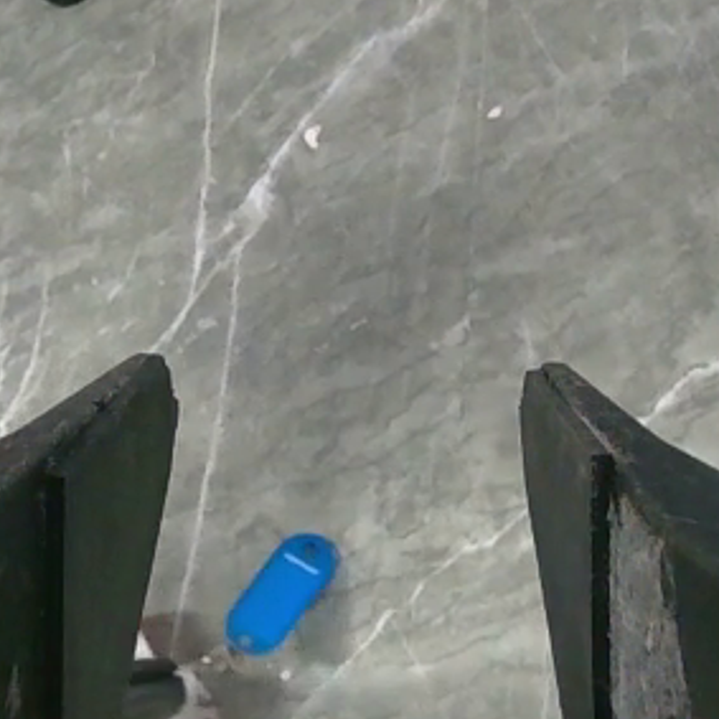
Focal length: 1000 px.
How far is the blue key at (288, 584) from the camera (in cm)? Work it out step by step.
True span ≈ 4.8 cm
Opposite edges: (239, 651), (324, 537)
Span in pixels = √((324 - 239)² + (651 - 537)²) = 142 px
Depth = focal length × true span / span in pixels = 1000 × 4.8 / 142 = 33.8 cm
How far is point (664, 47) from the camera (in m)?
0.359
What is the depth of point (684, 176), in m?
0.344
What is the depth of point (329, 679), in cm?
34.9
